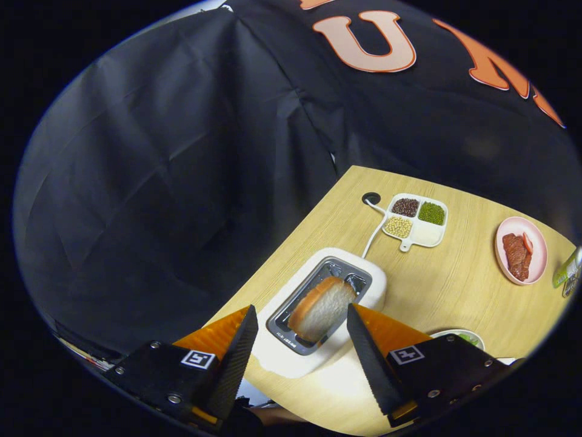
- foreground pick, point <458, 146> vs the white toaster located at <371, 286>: The white toaster located at <371, 286>
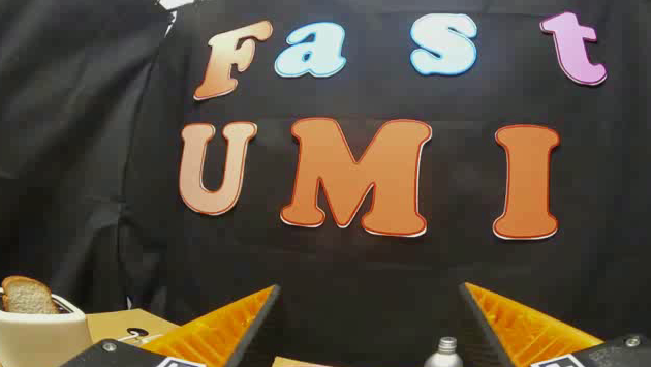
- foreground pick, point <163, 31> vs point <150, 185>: Point <150, 185>
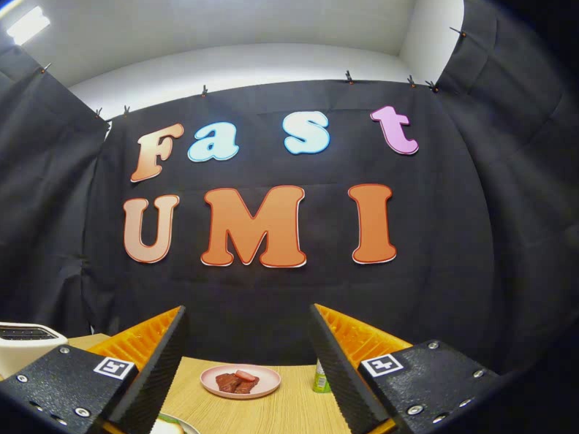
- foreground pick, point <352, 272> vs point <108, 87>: Point <352, 272>
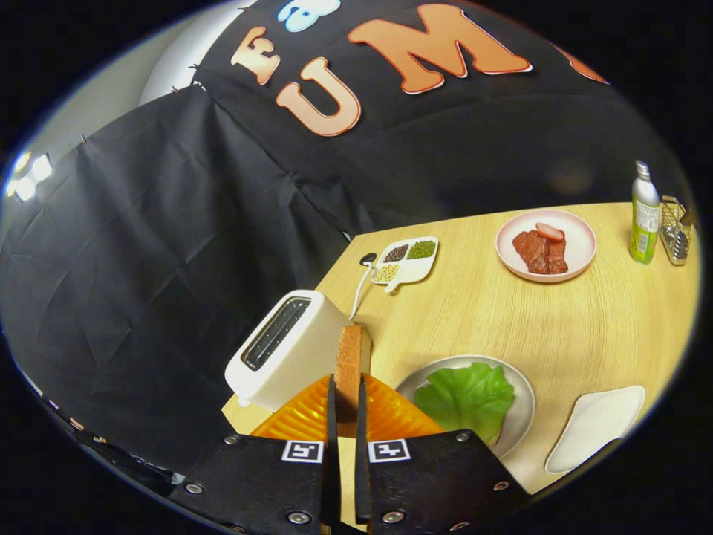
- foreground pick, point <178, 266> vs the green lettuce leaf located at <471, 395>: The green lettuce leaf located at <471, 395>
